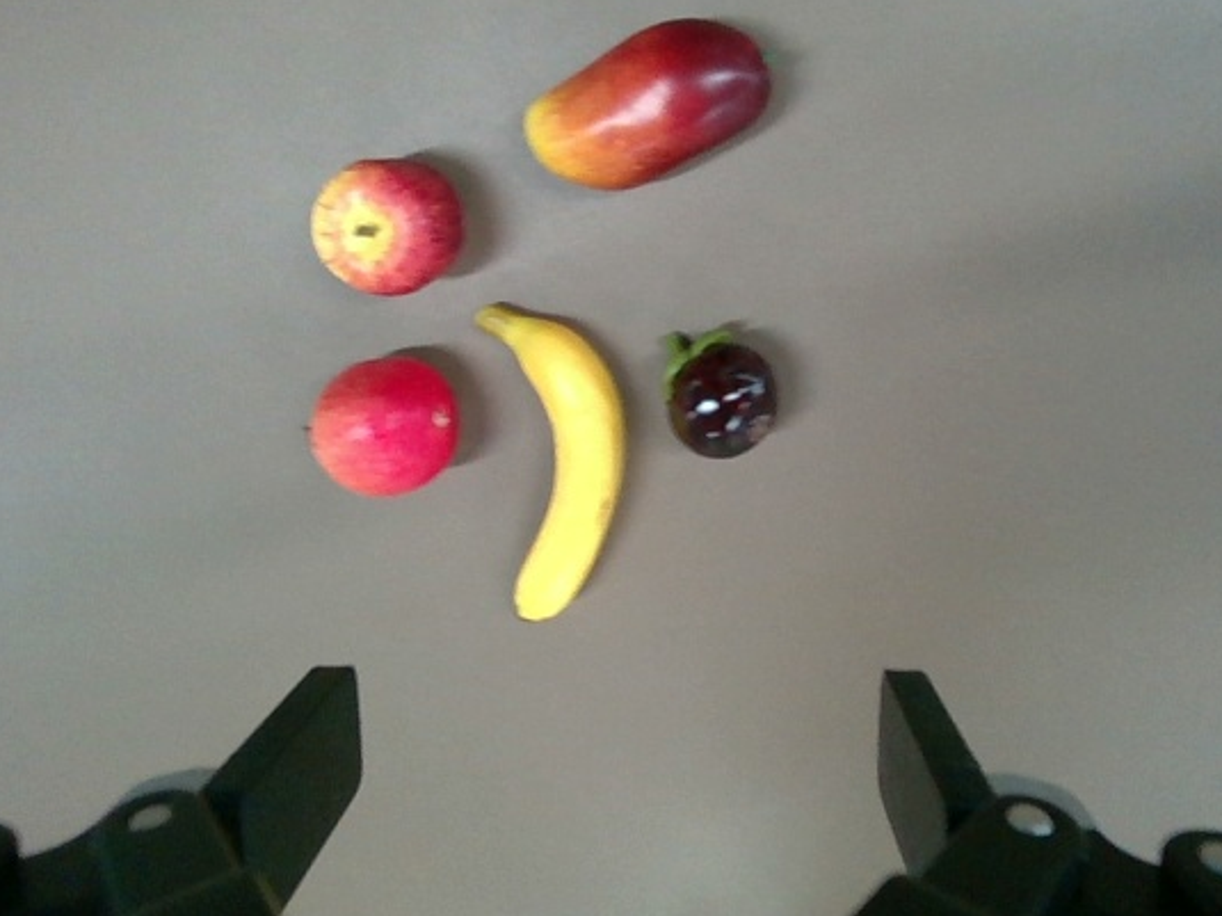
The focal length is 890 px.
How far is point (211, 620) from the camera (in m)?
0.601
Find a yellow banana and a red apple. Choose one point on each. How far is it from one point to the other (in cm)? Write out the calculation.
Yellow banana: pixel (567, 373), depth ≈ 47.4 cm
Red apple: pixel (384, 419), depth ≈ 46.5 cm
Gap in the image plane ≈ 9.8 cm
Depth gap = 47.4 - 46.5 = 0.9 cm
Straight-line distance = sqrt(gap in the image plane^2 + depth gap^2) = sqrt(9.8^2 + 0.9^2) = 9.8 cm
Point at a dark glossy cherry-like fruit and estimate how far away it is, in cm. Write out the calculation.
Location: (720, 382)
Edges: (720, 332), (720, 458)
Size in the image = 458 - 332 = 126 px
Real size ≈ 6.6 cm
Distance from the camera = focal length * real size / size in the image = 890 * 6.6 / 126 = 46.6 cm
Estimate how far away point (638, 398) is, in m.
0.511
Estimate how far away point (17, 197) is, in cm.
52.6
